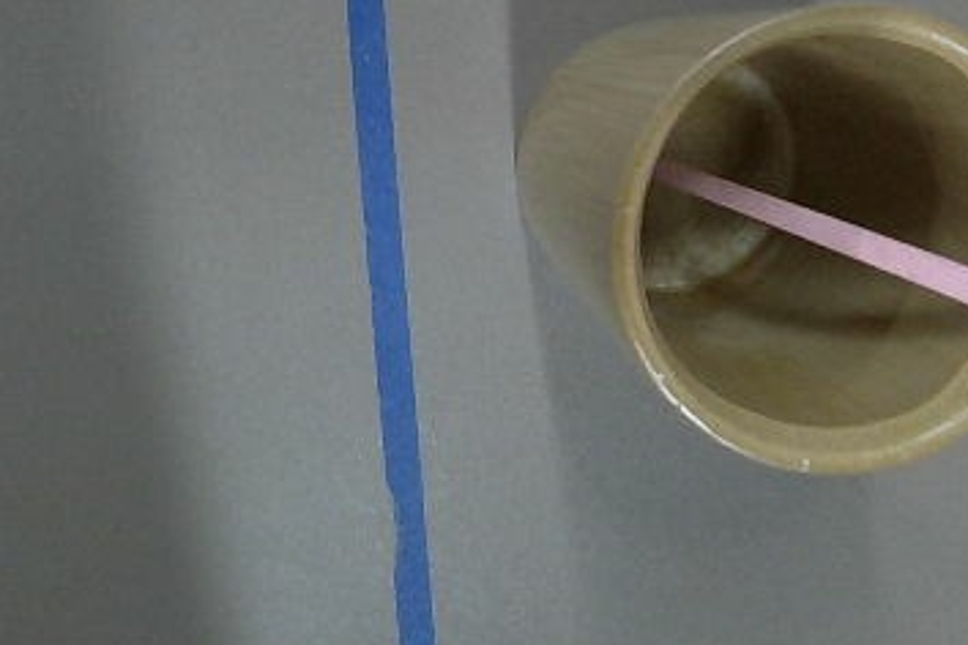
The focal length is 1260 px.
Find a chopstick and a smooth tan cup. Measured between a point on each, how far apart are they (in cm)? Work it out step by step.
Chopstick: at (961, 293), depth ≈ 22.1 cm
Smooth tan cup: at (592, 184), depth ≈ 23.6 cm
Difference in the image plane ≈ 6.5 cm
Depth difference = 23.6 - 22.1 = 1.5 cm
Distance = sqrt(difference in the image plane^2 + depth difference^2) = sqrt(6.5^2 + 1.5^2) = 6.7 cm
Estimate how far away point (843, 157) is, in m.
0.304
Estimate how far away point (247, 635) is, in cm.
35.1
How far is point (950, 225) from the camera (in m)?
0.250
